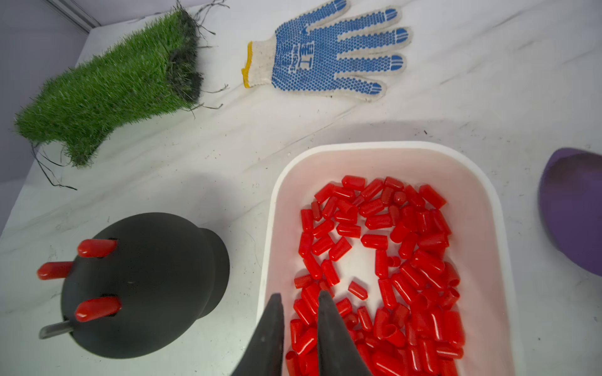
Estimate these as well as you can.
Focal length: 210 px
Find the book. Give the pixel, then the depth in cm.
I'd need a view that shows the book, and this one doesn't.
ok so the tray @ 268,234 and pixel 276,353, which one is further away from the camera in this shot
The tray @ 268,234.
